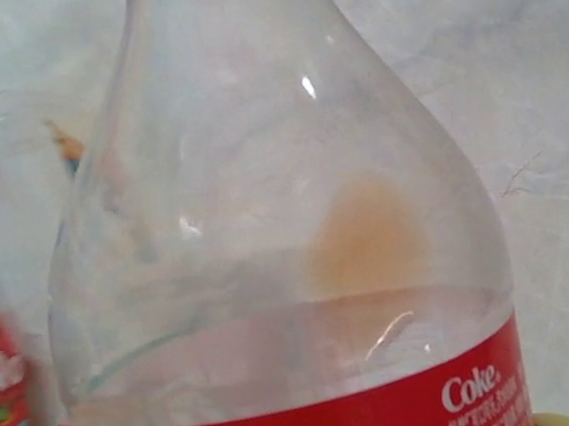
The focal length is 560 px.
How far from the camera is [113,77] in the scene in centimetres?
26.8

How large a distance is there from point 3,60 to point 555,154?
0.887ft

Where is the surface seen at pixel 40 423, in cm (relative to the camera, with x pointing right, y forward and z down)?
(-12.9, 30.1, 11.2)

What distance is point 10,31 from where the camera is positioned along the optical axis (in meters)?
0.297

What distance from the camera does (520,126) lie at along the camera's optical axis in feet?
0.623

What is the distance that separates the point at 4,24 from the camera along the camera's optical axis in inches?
11.76

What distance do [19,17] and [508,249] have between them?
261 millimetres

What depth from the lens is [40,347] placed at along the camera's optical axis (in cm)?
30.2

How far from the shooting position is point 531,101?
0.616 feet

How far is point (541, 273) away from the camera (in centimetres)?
18.9

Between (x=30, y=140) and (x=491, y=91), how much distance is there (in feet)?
0.744

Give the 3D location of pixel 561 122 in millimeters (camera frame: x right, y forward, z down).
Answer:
(95, 184, -31)

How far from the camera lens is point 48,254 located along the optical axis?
294 millimetres

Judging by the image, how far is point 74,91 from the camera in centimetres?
28.0

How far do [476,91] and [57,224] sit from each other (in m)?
0.212

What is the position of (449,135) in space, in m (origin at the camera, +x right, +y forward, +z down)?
(0.061, 0.201, -0.029)
